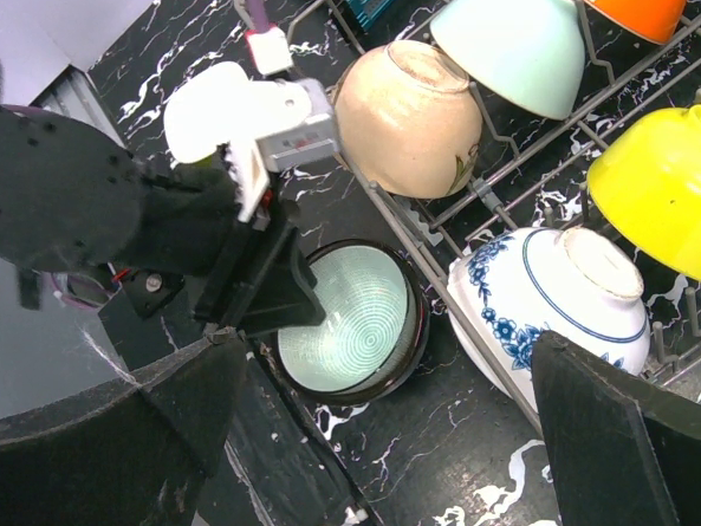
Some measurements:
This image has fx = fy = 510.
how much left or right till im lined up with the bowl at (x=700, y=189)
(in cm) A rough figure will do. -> 14 cm right.
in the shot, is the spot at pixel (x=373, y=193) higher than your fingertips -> Yes.
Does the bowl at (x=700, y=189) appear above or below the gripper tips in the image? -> Above.
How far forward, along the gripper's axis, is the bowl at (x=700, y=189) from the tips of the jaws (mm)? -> 96 mm.
